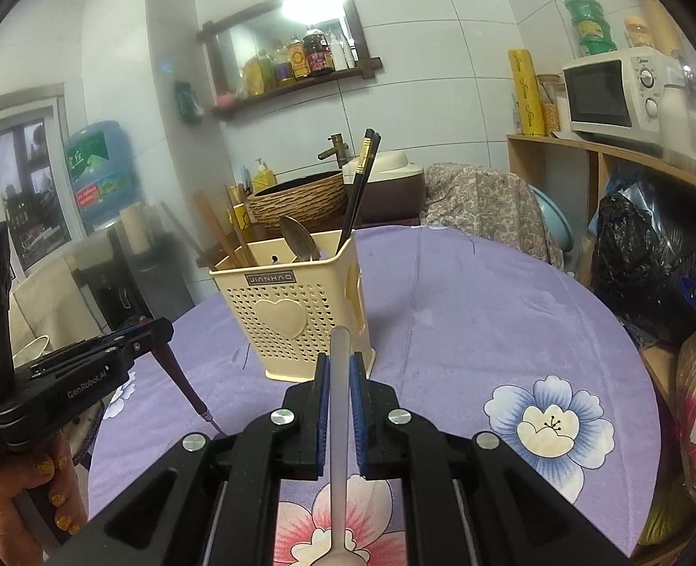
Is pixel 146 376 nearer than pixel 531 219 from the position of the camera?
Yes

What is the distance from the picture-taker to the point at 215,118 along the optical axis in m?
1.089

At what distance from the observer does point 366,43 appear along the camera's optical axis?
89.8cm

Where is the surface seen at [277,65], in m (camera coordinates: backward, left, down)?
(-0.914, 0.282, -0.910)

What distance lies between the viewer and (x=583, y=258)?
31.10 inches

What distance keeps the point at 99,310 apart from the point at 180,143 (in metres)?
0.775

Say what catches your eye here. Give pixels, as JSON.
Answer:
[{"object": "pale white spoon", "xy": [339, 454]}]

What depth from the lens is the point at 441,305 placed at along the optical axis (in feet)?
1.278

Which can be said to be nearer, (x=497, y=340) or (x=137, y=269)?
(x=497, y=340)

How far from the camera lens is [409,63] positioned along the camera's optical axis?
3.034 ft

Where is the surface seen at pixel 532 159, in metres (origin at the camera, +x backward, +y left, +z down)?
(-1.016, -0.841, -0.560)

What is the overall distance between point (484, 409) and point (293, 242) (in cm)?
25.6

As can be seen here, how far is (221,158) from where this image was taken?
115.2 cm

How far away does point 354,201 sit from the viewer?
249 mm

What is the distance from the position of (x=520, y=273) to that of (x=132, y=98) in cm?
136.4

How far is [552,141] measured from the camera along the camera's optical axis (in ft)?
2.184

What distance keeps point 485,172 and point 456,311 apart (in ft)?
1.805

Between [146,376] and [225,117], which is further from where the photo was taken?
[225,117]
